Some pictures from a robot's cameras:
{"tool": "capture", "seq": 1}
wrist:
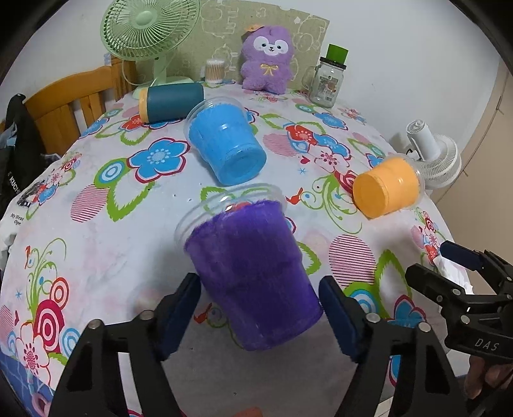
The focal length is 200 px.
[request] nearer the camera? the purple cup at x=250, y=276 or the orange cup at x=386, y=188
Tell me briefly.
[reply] The closer one is the purple cup.
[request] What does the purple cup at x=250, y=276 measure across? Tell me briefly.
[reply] Best guess: 0.056 m.
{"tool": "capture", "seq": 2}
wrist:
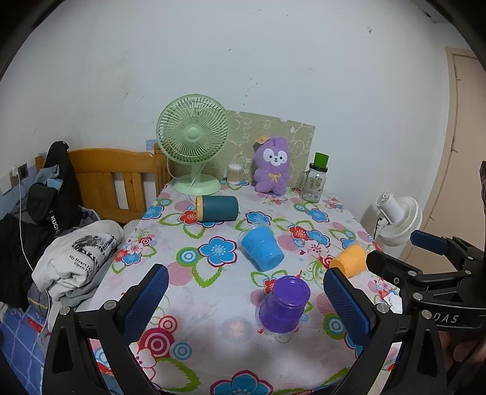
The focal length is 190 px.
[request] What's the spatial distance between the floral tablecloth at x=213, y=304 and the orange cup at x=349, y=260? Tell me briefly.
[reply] My estimate is 0.276 m.
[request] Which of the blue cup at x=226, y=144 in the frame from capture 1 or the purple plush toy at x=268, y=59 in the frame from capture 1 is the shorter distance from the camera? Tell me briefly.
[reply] It's the blue cup.
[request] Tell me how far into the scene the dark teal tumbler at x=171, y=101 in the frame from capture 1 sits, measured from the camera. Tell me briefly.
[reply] I'd say 0.249 m.
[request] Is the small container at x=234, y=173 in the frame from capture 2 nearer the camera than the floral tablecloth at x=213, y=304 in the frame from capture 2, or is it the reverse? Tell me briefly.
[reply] The floral tablecloth, by the look of it.
